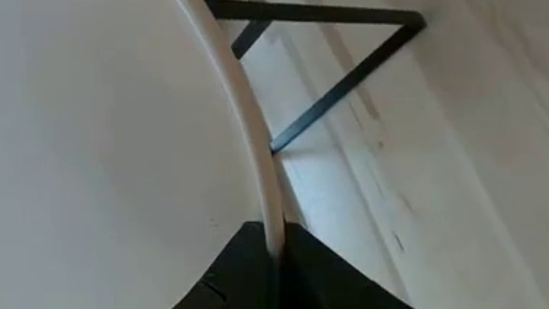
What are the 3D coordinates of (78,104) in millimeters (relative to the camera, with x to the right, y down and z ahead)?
(-54, -14, 125)

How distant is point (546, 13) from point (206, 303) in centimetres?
27.3

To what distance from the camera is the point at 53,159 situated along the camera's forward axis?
135 millimetres

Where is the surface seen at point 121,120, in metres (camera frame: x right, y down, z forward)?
(-0.040, -0.009, 0.120)

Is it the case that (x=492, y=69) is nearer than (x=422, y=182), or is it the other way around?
(x=492, y=69)

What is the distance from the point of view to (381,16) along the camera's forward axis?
0.972 ft

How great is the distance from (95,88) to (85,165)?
0.024 metres

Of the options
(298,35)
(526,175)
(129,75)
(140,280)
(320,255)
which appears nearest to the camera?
(320,255)

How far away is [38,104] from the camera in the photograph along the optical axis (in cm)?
13.0

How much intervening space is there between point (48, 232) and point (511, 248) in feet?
0.854

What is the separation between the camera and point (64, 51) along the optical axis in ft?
0.394

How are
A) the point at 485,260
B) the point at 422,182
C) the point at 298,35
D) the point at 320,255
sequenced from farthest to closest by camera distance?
the point at 298,35 > the point at 422,182 > the point at 485,260 > the point at 320,255

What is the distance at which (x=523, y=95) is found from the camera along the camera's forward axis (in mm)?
280

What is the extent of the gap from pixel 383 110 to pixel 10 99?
0.888 ft

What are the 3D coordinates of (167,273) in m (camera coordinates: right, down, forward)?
(-0.030, 0.033, 0.130)

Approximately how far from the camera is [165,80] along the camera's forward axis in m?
0.110

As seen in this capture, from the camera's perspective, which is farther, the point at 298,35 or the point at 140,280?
the point at 298,35

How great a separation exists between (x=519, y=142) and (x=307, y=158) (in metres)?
0.176

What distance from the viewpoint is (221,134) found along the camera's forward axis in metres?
0.107

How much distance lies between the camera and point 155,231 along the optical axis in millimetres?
127

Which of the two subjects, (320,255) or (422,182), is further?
(422,182)

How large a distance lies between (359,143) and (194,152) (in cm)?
27.3

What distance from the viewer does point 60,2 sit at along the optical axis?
0.377 ft
